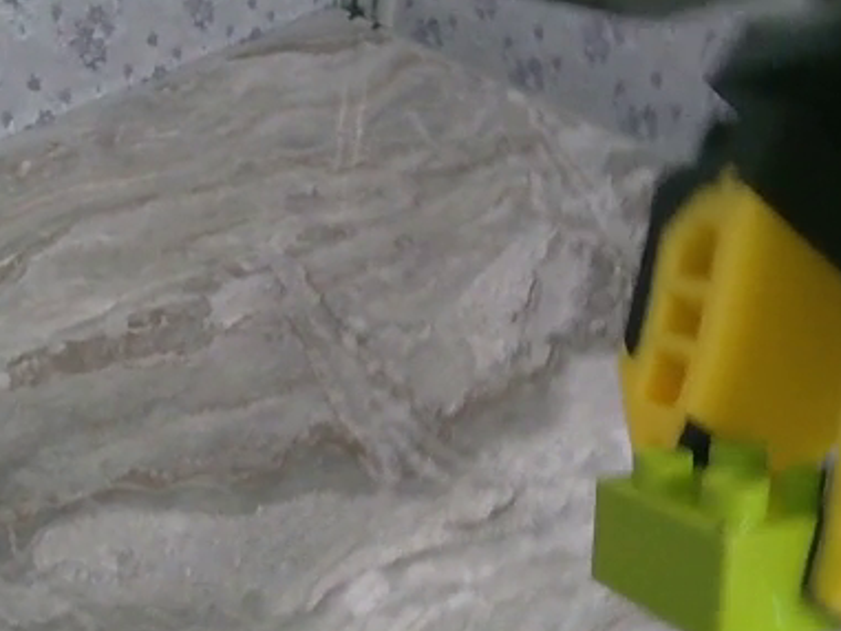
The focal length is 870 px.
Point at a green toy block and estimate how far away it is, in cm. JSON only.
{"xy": [705, 548], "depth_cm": 12.7}
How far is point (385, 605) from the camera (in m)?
0.379
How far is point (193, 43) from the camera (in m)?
0.746
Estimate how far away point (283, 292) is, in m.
0.521
